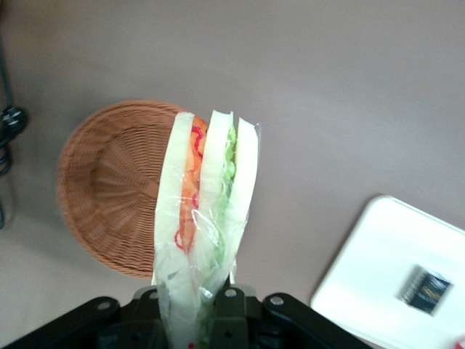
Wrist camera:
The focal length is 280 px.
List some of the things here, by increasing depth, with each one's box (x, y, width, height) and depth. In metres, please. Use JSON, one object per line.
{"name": "brown wicker basket", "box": [57, 100, 127, 178], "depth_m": 0.484}
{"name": "small black packet", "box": [399, 266, 52, 49], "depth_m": 0.509}
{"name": "white plastic tray", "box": [312, 196, 153, 153], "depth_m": 0.530}

